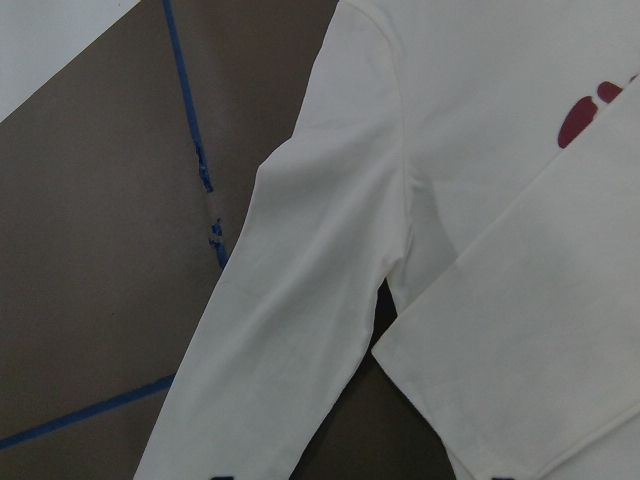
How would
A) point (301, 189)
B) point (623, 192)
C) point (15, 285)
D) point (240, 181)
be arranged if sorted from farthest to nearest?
point (15, 285)
point (240, 181)
point (301, 189)
point (623, 192)

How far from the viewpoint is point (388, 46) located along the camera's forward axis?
13.65 inches

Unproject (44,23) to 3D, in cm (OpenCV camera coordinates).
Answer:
(-36.3, -28.2, 60.3)

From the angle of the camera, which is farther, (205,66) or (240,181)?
(205,66)

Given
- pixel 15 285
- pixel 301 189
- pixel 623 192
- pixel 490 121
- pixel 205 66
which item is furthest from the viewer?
pixel 15 285

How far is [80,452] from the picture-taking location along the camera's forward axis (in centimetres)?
43.5

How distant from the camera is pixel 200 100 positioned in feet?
1.427

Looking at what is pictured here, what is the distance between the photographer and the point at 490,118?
11.84 inches

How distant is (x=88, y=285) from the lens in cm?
46.8

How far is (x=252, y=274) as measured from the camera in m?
0.370

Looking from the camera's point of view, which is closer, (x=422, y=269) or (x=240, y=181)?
(x=422, y=269)

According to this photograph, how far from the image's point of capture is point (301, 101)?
378mm

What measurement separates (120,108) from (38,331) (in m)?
0.255

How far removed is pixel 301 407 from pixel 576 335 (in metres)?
0.186

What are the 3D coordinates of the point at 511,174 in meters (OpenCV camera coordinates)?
(0.119, -0.040, 0.289)

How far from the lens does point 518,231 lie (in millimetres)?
281

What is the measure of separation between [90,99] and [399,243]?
16.04 inches

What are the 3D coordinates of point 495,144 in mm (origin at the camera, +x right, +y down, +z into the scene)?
(112, -60, 297)

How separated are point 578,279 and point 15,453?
55.5 centimetres

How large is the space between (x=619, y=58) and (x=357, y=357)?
0.245 m

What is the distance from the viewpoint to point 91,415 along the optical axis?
436 mm

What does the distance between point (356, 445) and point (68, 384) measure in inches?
12.33

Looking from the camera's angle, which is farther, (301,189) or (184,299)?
(184,299)
